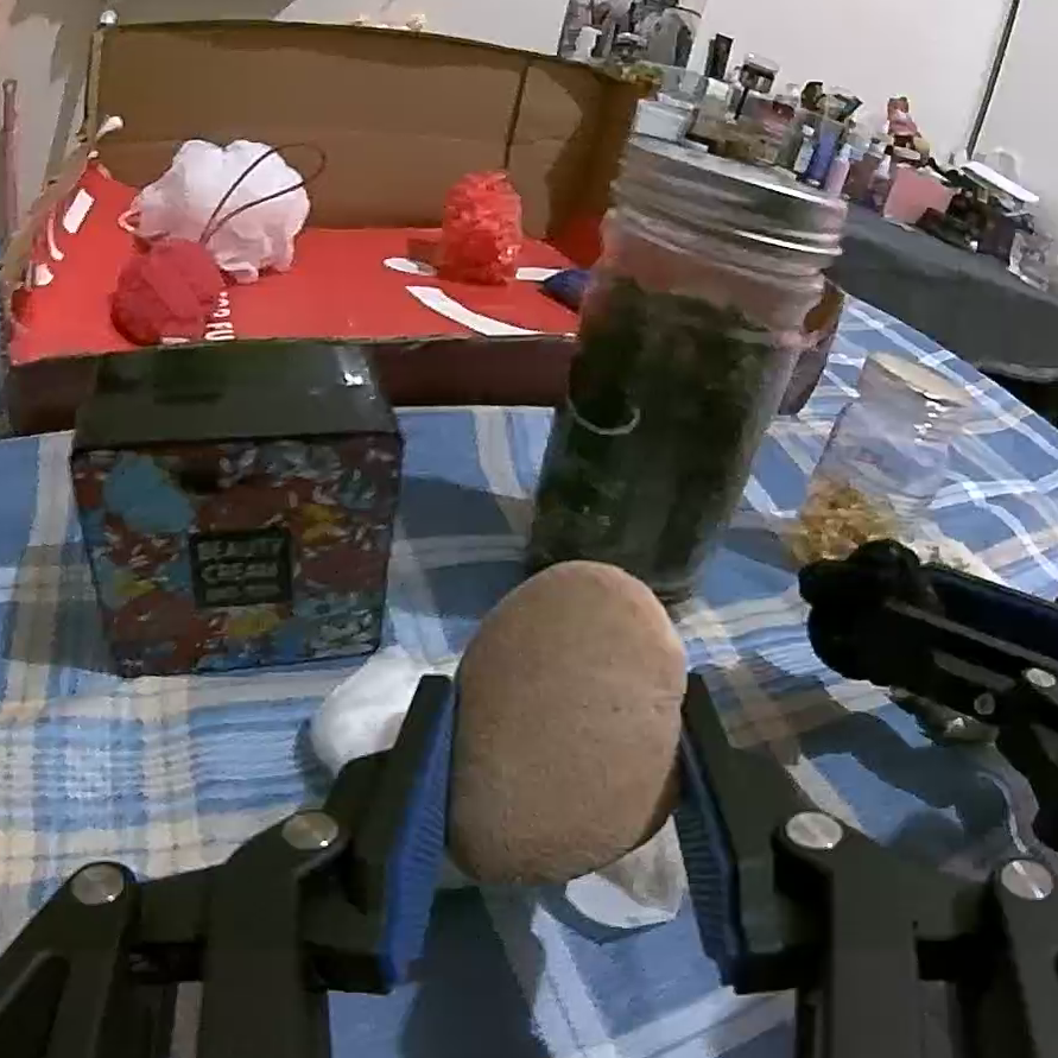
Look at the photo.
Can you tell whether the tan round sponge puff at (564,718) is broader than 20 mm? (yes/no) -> Yes
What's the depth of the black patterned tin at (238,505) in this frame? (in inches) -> 5.3 in
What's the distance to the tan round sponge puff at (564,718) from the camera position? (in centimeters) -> 10.2 cm
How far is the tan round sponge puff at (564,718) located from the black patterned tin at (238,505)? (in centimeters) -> 7.9 cm
